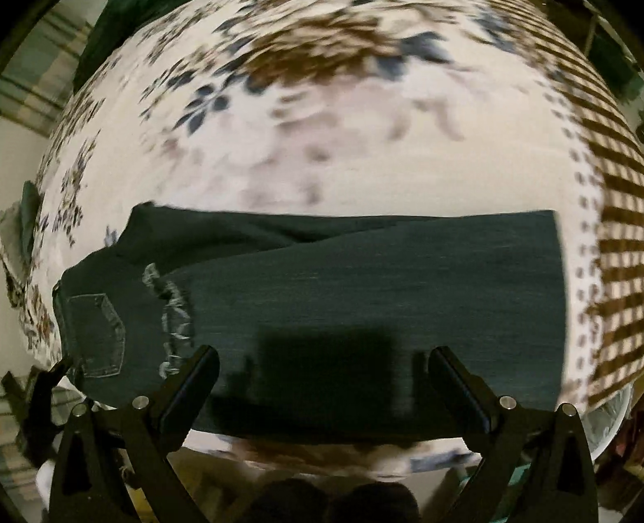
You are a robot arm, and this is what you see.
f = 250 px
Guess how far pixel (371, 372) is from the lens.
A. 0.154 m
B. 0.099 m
A.
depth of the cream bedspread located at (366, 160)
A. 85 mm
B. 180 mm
B.
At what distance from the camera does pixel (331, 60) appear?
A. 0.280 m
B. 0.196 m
B.
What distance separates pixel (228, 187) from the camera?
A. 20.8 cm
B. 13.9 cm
A.
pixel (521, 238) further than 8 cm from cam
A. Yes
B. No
A.
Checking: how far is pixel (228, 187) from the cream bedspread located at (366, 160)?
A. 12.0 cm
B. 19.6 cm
A.
